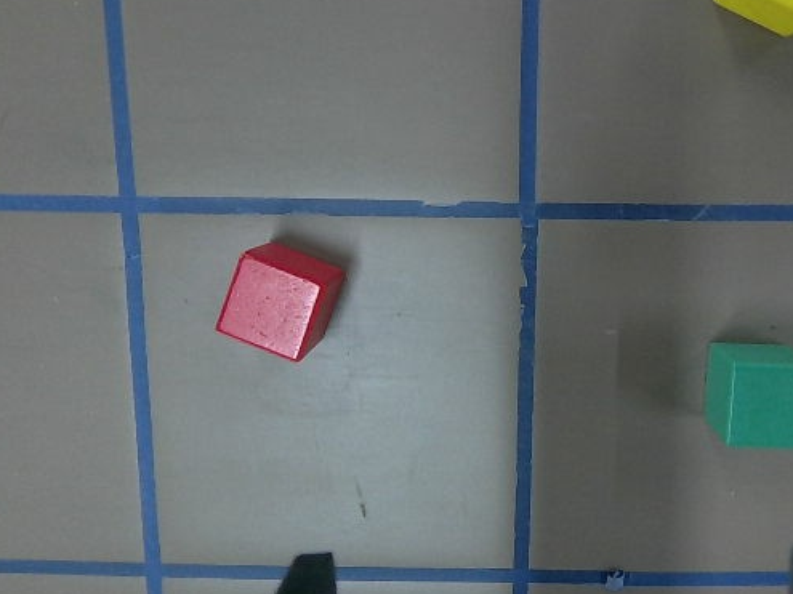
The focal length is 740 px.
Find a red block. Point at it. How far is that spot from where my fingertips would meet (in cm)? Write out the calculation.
Where the fingertips would meet: pixel (556, 564), depth ≈ 16.0 cm
Red block: pixel (282, 292), depth ≈ 40.9 cm
Ahead = object depth - fingertip depth = 40.9 - 16.0 = 24.9 cm
Right of the fingertips ≈ -13.3 cm
Down from the fingertips ≈ -6.0 cm
Total distance = sqrt(ahead^2 + right^2 + down^2) = sqrt(24.9^2 + (-13.3)^2 + (-6.0)^2) = 28.9 cm
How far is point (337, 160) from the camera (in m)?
0.44
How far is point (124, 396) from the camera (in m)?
0.47
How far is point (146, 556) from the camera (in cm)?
48.7
